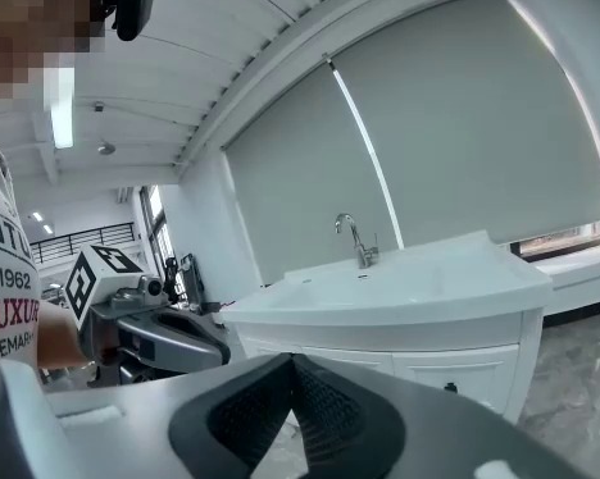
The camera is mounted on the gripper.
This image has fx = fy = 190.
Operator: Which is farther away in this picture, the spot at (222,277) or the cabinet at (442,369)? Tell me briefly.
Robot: the spot at (222,277)
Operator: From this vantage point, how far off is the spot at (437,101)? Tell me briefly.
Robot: Approximately 1.14 m.
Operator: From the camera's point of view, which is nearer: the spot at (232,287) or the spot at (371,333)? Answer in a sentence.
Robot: I'd say the spot at (371,333).
